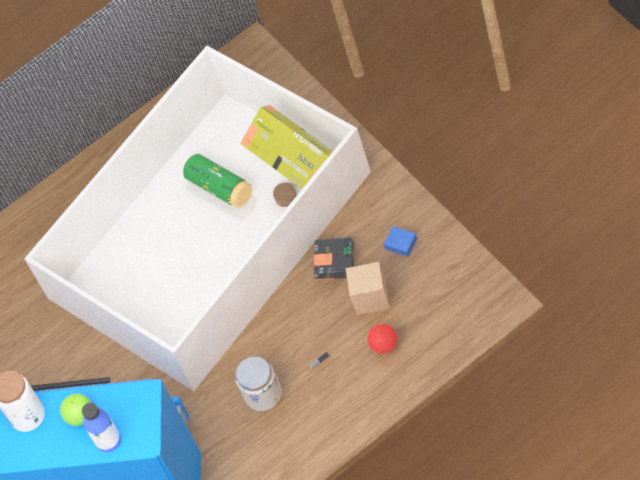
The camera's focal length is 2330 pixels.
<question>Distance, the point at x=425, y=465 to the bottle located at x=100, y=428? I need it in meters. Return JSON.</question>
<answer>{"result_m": 1.3}</answer>
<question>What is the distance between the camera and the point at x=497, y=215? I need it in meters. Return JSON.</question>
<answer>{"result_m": 5.6}</answer>
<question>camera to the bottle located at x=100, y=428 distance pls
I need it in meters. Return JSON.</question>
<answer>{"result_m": 4.2}</answer>
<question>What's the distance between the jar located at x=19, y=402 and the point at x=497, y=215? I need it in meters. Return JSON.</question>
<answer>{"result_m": 1.7}</answer>
